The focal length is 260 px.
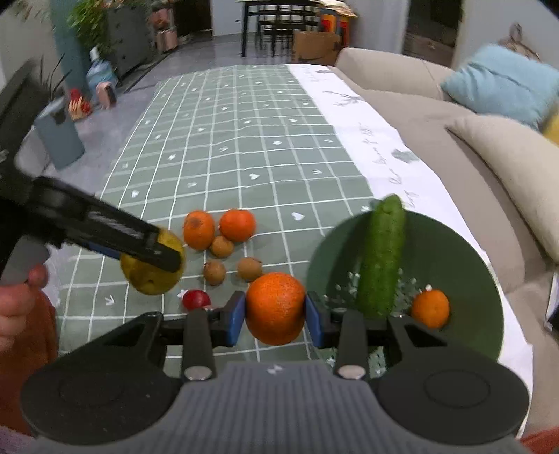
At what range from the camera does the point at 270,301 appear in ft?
0.427

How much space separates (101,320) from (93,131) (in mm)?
1895

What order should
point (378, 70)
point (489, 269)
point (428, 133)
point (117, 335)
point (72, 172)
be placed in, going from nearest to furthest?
point (117, 335)
point (489, 269)
point (428, 133)
point (378, 70)
point (72, 172)

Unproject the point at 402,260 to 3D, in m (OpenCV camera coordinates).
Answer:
(0.145, 0.029, 0.277)

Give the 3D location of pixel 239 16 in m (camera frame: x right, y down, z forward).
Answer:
(-0.647, -3.841, 3.350)

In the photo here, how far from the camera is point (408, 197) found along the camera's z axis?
0.376 meters

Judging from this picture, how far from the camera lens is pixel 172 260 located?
185 mm

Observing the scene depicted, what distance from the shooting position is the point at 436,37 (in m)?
2.465

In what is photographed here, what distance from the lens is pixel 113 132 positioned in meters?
1.405

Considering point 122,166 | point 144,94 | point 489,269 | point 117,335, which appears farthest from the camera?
point 144,94

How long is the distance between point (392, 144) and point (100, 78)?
8.342 ft

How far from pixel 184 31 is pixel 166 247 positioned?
5.492 meters

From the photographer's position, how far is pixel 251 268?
0.273m

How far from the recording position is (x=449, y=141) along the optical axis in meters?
0.497

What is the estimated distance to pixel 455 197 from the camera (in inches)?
15.06

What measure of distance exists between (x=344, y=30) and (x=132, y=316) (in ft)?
9.769

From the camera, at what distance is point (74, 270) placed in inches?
11.31

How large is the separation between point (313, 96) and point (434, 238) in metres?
0.539

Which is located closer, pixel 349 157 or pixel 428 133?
pixel 349 157

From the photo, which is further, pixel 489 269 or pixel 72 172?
pixel 72 172

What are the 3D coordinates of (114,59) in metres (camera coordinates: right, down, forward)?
(-1.713, -1.859, 1.896)

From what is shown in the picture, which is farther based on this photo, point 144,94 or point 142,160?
point 144,94

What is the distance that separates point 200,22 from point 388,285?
18.996ft
